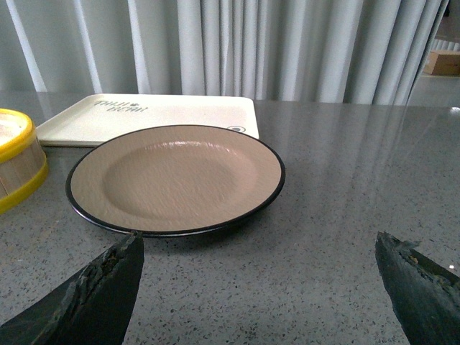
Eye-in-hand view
Question: Of the yellow-rimmed wooden steamer basket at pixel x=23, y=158 and the plate at pixel x=168, y=180, which do my fingertips lie closer to?
Answer: the plate

